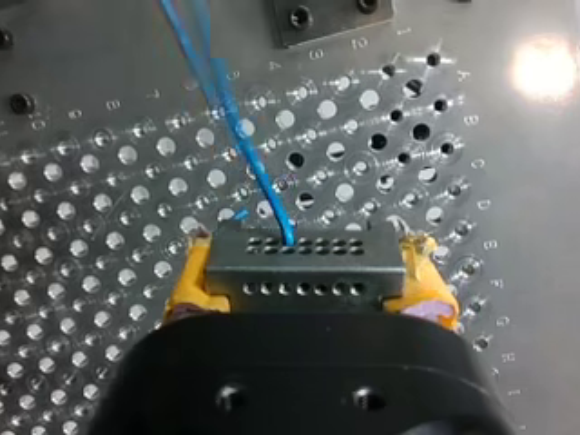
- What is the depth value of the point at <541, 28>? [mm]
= 254
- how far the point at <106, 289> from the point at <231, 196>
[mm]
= 86
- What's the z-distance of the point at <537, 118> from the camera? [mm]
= 263
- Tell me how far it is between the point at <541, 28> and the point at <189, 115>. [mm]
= 171
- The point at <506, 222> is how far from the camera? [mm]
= 277
